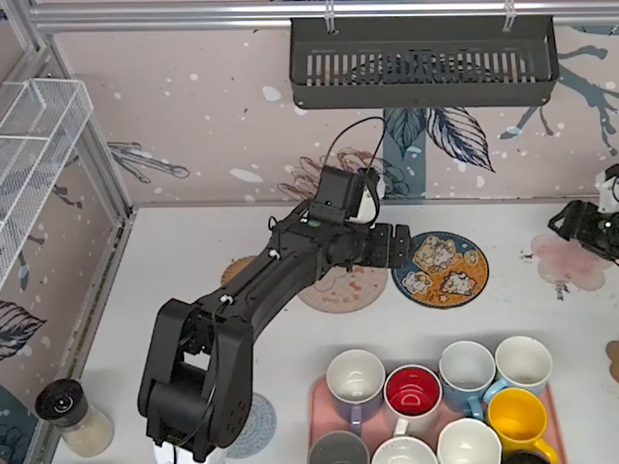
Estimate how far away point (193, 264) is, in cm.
115.3
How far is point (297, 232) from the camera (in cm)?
73.3
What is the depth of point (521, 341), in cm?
90.4
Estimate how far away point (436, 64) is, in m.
1.077
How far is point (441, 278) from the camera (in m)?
1.110
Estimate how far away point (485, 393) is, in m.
0.864
